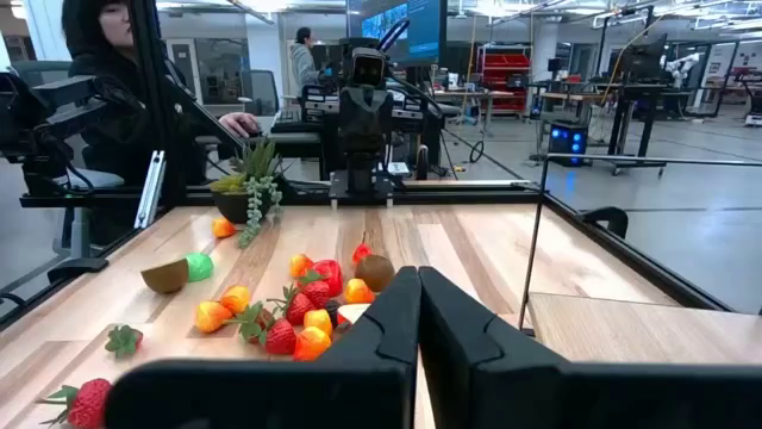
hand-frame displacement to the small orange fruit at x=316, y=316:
Left 3 in, down 6 in, forward 8 in.
